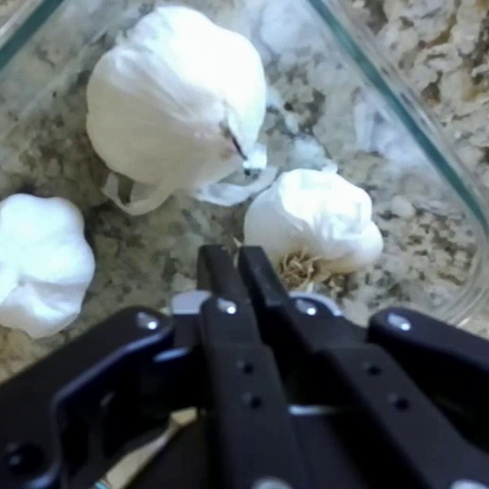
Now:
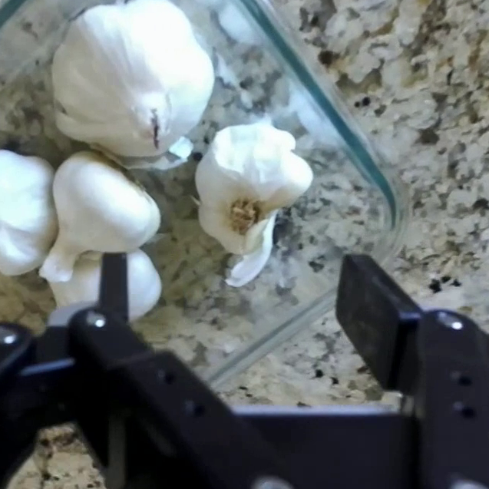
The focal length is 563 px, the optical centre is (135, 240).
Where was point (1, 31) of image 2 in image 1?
[14, 60]
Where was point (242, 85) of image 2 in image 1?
[287, 107]
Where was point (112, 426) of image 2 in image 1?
on the gripper
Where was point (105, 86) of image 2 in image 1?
[143, 112]
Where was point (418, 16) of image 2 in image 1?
[478, 22]
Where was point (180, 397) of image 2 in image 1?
on the gripper
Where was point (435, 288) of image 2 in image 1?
out of view
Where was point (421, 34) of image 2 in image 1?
[481, 42]
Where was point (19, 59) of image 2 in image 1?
[33, 91]
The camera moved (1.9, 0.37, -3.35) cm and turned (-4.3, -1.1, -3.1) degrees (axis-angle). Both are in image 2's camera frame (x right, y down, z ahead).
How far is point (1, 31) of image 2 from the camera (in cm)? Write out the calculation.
Same point in image 1: (14, 60)
Lens distortion: small
Without the rotation = (14, 60) rotated by (4.3, 1.1, 3.1) degrees = (33, 7)
Parallax in x = 33 - 1 = 32 px
Pixels from centre = 33 - 135 = -102 px
Depth = (focal length * move right - pixels from centre * move ahead) / parallax = (563 * 1.9 - (-102) * (-3.35)) / 32 = (1069.7 - 341.7) / 32 = 728 / 32 = 22.8 cm
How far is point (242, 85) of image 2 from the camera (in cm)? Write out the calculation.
Same point in image 1: (287, 107)
Lens distortion: small
Without the rotation = (287, 107) rotated by (4.3, 1.1, 3.1) degrees = (310, 70)
Parallax in x = 310 - 242 = 68 px
Pixels from centre = 310 - 135 = 175 px
Depth = (focal length * move right - pixels from centre * move ahead) / parallax = (563 * 1.9 - 175 * (-3.35)) / 68 = (1069.7 - (-586.25)) / 68 = 1655.95 / 68 = 24.4 cm
